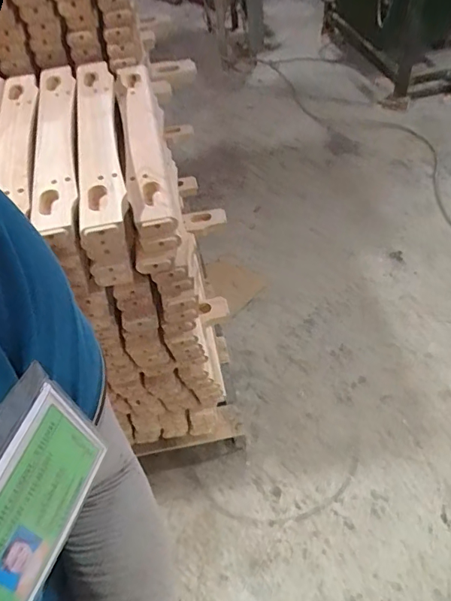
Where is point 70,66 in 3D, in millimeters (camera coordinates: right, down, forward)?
(-357, -539, 1084)

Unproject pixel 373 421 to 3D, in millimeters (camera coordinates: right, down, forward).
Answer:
(432, 353, 1378)

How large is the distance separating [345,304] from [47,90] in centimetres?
114.9

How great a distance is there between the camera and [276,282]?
5.778ft

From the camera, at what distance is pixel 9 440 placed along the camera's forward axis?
8.26 inches

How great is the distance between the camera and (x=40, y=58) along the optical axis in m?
1.093

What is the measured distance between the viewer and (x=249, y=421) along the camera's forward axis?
1.406m

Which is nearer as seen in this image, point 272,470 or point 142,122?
point 142,122

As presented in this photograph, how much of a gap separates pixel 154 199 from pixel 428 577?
1.071 m

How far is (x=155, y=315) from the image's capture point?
2.862 ft

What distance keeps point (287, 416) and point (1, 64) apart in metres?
1.182

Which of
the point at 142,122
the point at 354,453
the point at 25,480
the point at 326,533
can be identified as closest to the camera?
the point at 25,480

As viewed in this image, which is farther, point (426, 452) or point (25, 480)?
point (426, 452)

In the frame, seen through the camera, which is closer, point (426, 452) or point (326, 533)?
point (326, 533)

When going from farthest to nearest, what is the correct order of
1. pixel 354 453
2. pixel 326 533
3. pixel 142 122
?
pixel 354 453
pixel 326 533
pixel 142 122

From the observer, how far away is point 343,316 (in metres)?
1.643

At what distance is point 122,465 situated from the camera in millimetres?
366

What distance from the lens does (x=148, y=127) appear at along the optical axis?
92.0 centimetres

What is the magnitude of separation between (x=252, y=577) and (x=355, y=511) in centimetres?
30.9

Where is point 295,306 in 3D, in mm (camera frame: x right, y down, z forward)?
(249, 20, 1669)

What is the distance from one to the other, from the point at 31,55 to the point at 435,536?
59.50 inches

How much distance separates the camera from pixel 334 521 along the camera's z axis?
1217 millimetres

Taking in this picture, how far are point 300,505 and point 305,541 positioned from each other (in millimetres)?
85
